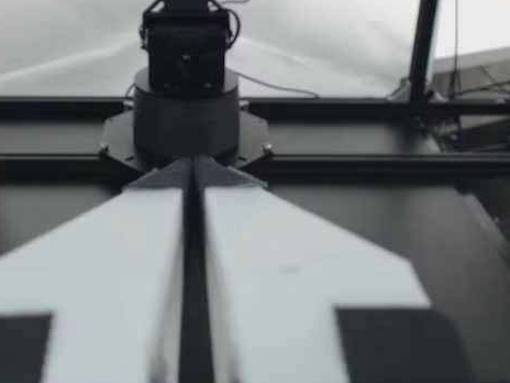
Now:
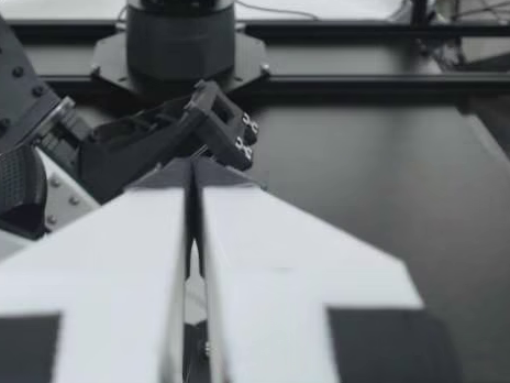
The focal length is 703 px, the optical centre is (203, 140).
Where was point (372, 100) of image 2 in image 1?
[372, 180]
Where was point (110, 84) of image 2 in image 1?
[118, 163]
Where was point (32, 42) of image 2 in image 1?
[40, 118]
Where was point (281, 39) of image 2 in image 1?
[284, 117]
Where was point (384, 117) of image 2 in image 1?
[384, 197]
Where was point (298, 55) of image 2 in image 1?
[300, 133]
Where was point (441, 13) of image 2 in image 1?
[439, 92]
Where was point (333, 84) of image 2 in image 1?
[334, 163]
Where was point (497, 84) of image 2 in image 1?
[494, 164]
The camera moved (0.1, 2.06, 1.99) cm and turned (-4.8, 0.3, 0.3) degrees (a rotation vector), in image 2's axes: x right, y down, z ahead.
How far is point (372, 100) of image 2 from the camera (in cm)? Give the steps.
In image 1: (372, 180)
Lens distortion: small
With the camera's turn undone = (372, 180) rotated by (4.8, -0.3, -0.3) degrees = (368, 120)
Shift in y = 120 - 100 = 20 px
Pixels from centre = 120 - 140 = -20 px
Depth = (focal length * move down - pixels from centre * move ahead) / shift = (703 * 2.06 - (-20) * 1.99) / 20 = (1448.18 - (-39.8)) / 20 = 1487.98 / 20 = 74.4 cm
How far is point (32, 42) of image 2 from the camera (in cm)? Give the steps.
In image 1: (40, 118)
Lens distortion: small
With the camera's turn undone = (40, 118) rotated by (4.8, -0.3, -0.3) degrees = (35, 60)
Shift in y = 60 - 42 = 18 px
Pixels from centre = 60 - 140 = -80 px
Depth = (focal length * move down - pixels from centre * move ahead) / shift = (703 * 2.06 - (-80) * 1.99) / 18 = (1448.18 - (-159.2)) / 18 = 1607.38 / 18 = 89.3 cm
